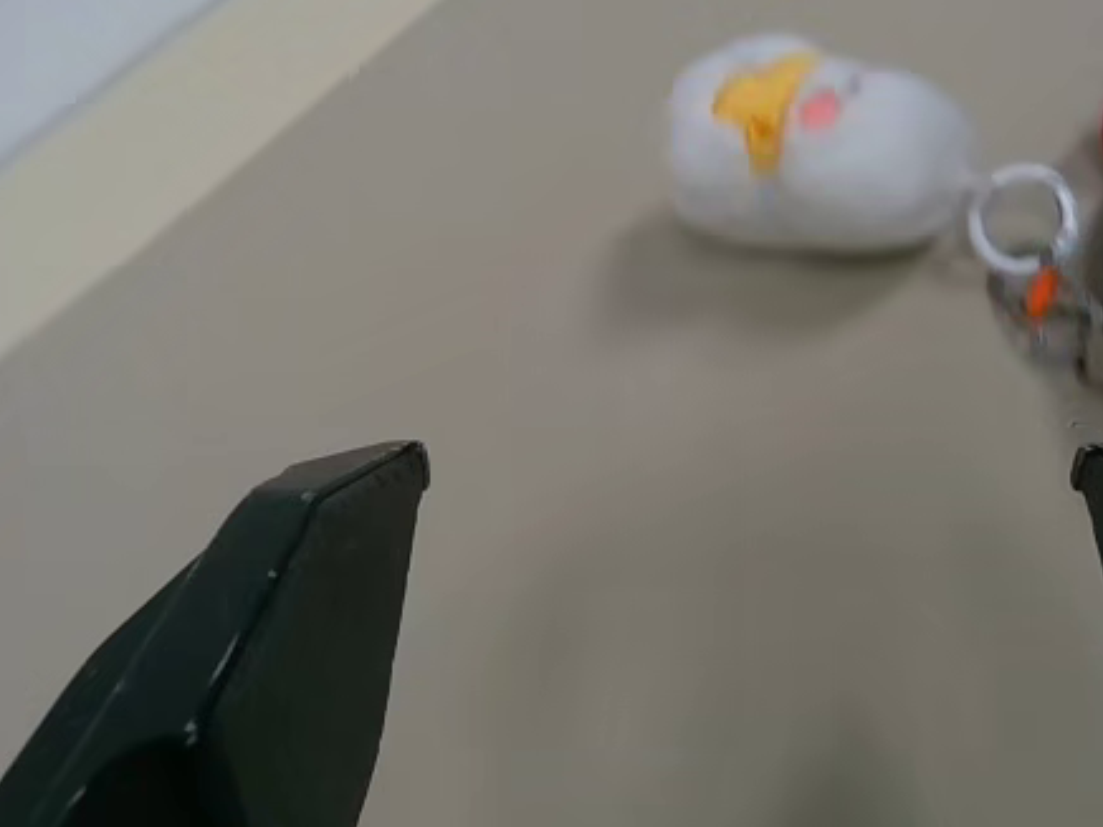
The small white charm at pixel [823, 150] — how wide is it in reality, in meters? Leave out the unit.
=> 0.039
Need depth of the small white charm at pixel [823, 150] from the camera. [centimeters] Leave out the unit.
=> 18.7
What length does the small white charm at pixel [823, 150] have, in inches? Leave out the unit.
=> 2.4
